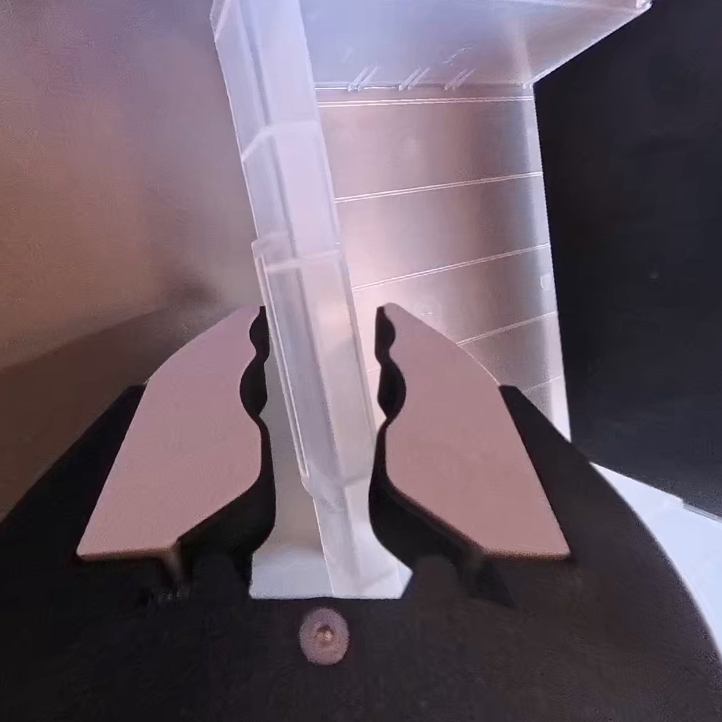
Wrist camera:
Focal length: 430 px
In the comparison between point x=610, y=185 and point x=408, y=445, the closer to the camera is point x=408, y=445.
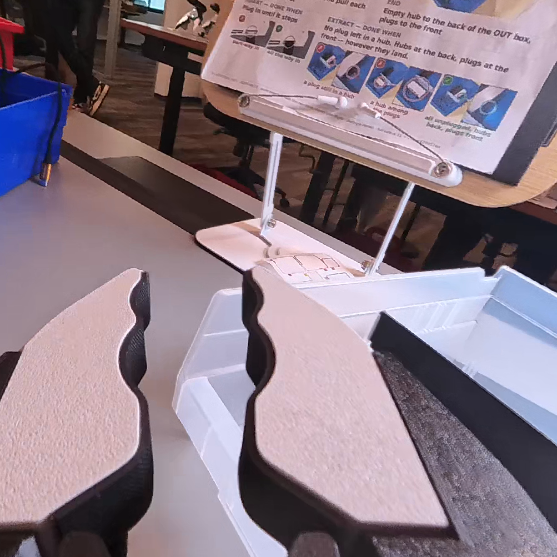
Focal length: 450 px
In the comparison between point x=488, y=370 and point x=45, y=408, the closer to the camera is point x=45, y=408.
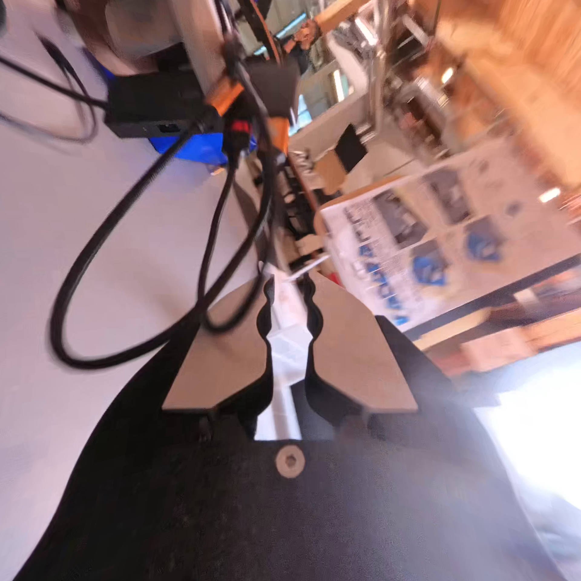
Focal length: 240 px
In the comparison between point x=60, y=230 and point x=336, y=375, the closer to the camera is point x=336, y=375.
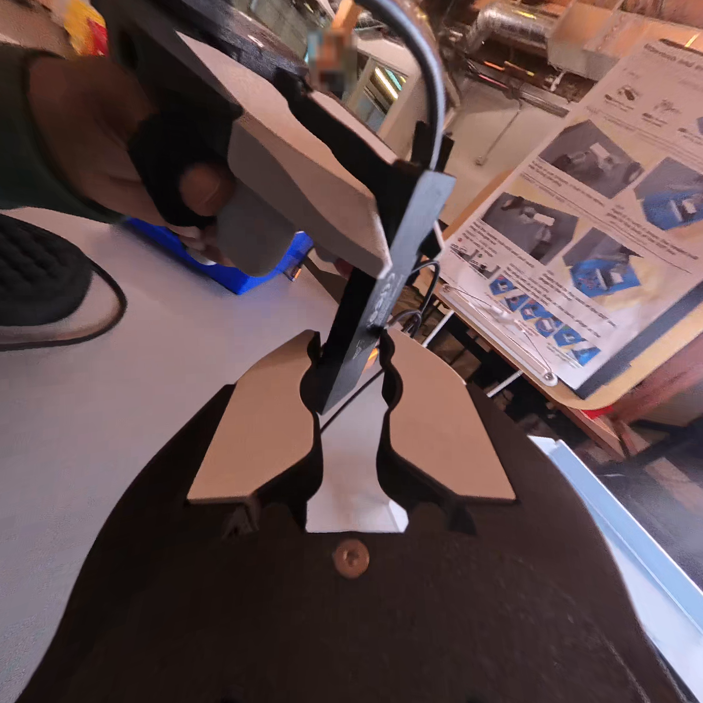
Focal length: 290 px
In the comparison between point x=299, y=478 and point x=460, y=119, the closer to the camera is point x=299, y=478.
